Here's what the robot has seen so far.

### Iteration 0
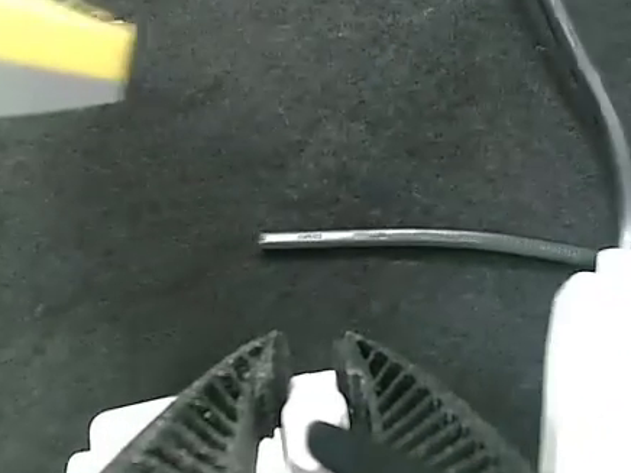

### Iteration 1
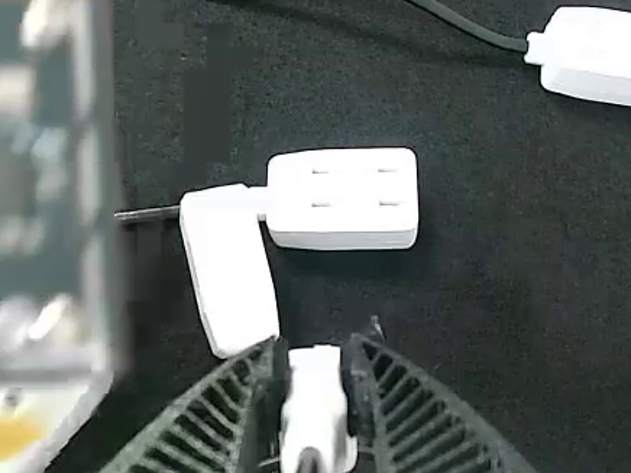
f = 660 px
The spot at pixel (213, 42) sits 25.3 cm from the camera.
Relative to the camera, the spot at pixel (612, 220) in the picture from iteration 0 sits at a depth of 16.0 cm.
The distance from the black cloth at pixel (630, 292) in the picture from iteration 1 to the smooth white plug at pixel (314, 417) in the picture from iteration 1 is 15.1 cm.
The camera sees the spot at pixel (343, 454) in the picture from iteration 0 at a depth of 9.0 cm.
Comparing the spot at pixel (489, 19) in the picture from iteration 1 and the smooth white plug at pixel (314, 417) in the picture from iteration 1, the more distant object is the spot at pixel (489, 19) in the picture from iteration 1.
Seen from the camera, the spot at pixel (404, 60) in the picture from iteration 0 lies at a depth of 17.7 cm.
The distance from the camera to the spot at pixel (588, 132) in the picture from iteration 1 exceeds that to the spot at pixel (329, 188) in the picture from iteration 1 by 3.5 cm.
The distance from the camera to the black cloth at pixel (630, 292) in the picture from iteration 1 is 22.2 cm.
